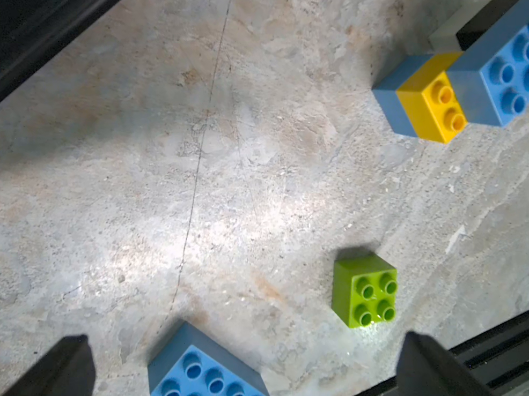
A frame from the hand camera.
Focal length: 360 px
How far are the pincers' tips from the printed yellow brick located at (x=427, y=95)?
about 5.7 inches

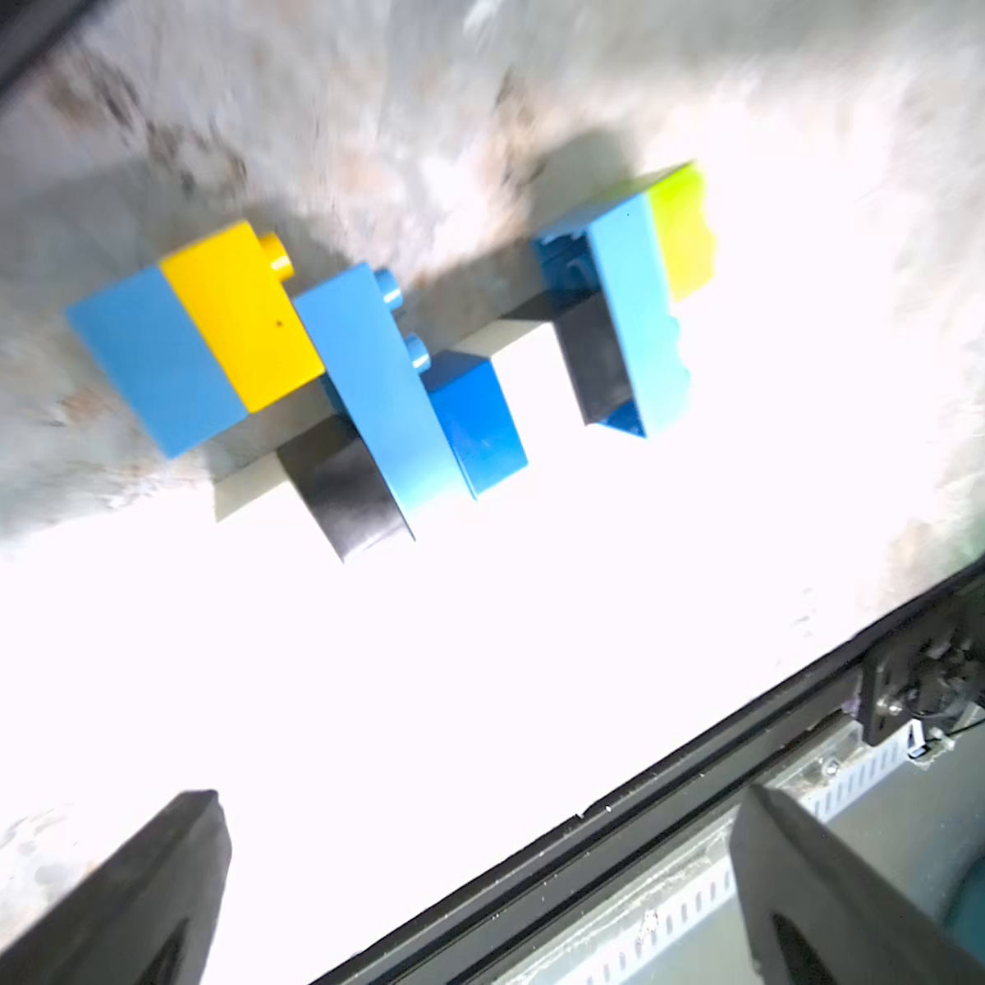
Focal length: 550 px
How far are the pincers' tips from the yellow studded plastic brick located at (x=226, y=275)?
about 4.3 inches

